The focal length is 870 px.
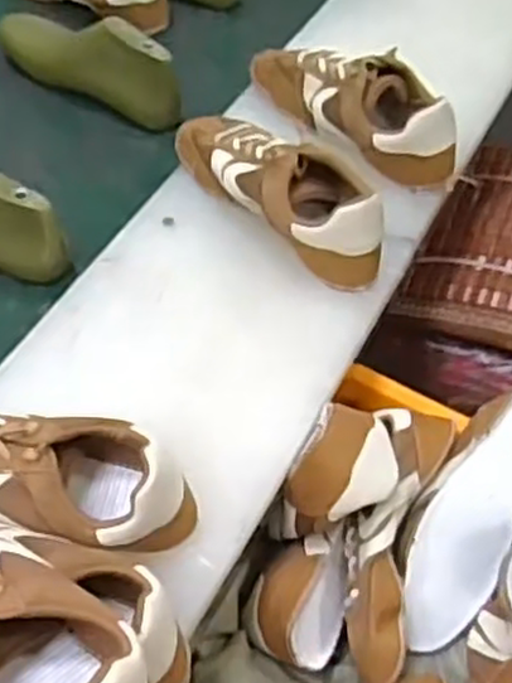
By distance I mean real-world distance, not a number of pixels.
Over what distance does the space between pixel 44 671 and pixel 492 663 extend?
34.3 centimetres

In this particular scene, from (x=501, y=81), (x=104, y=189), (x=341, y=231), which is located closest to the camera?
(x=341, y=231)

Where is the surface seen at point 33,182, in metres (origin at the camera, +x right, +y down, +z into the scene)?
(-0.234, -0.165, 0.938)

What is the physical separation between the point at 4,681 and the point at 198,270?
0.42 m

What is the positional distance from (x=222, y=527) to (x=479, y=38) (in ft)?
2.42

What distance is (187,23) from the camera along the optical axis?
1.20 m

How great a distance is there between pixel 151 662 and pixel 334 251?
1.284 ft

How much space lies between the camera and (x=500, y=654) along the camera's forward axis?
2.098ft

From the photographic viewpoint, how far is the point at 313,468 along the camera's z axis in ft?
2.19

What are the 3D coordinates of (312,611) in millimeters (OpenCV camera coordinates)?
(45, 218, 685)

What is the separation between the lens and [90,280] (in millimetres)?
771

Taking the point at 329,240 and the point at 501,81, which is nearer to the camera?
the point at 329,240

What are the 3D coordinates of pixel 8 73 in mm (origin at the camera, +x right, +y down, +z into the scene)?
(-289, -308, 1054)

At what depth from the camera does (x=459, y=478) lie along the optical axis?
0.71m

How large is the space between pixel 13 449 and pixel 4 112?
0.57m

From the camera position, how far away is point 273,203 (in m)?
0.77

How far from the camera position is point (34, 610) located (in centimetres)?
43.3

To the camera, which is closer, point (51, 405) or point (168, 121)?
point (51, 405)

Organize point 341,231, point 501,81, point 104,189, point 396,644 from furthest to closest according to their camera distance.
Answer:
point 501,81 → point 104,189 → point 341,231 → point 396,644

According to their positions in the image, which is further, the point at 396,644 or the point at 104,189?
the point at 104,189

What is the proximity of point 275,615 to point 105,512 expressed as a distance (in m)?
0.17

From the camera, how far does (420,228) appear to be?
0.85m

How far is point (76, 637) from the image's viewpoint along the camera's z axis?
0.48 metres
